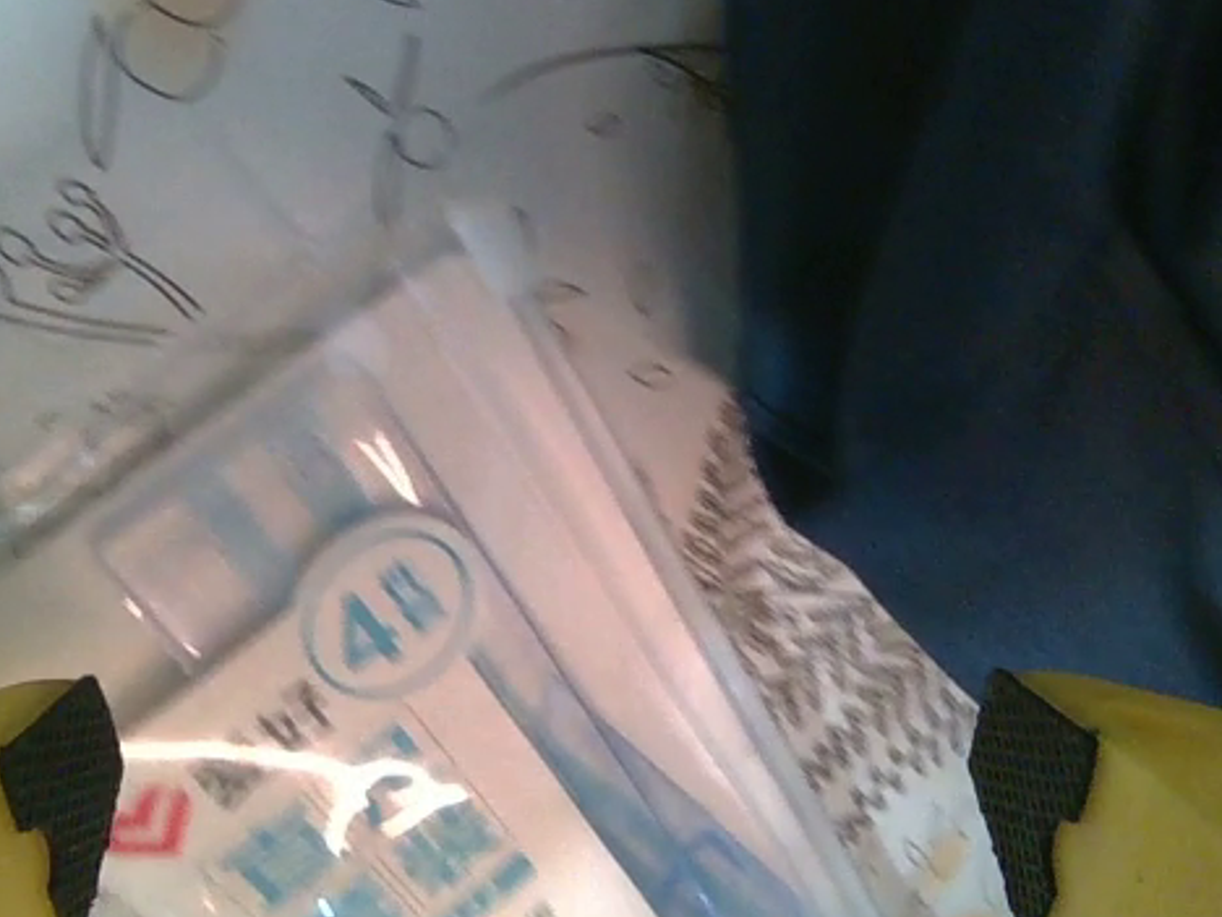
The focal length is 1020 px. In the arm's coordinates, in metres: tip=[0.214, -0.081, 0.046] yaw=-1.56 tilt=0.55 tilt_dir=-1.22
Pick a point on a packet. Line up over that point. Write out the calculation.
Packet: pixel (390, 745)
Where the gripper would land: (390, 563)
Gap right in the image ≈ -0.001 m
Gap up in the image ≈ -0.026 m
Image right, in the arm's axes = (cos(yaw), sin(yaw)) = (cos(-1.56), sin(-1.56)) = (0.011, -1.000)
Image up, in the arm's axes = (-sin(yaw), cos(yaw)) = (1.000, 0.011)
Move = gap right × image right + gap up × image up = -0.001 × (0.011, -1.000) + (-0.026) × (1.000, 0.011) = (-0.026, 0.001) m
Target = tip + move = (0.214, -0.081) + (-0.026, 0.001) = (0.188, -0.080) m
Distance to move = √((-0.026)² + 0.001²) = 0.026 m
Already lined up (within 0.02 m)? 0.026 ≥ 0.02, so no
